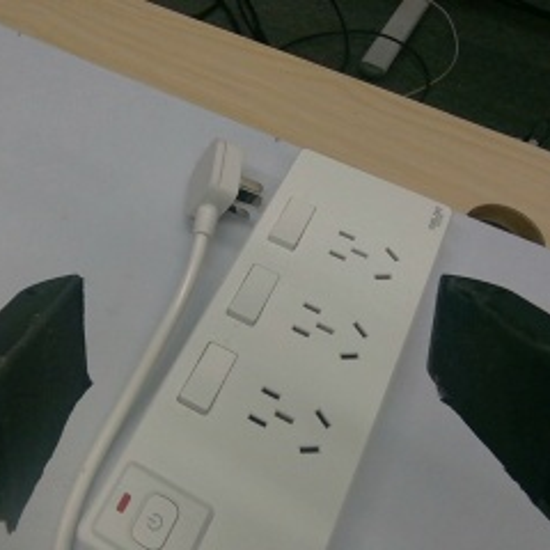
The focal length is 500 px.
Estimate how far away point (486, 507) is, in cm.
21.1
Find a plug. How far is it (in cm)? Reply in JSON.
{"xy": [221, 193], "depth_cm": 25.0}
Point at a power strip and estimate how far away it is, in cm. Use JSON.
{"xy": [228, 480], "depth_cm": 19.3}
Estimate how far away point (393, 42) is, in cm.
123.9
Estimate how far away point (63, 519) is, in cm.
20.3
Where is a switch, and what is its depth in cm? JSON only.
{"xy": [255, 292], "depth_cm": 23.0}
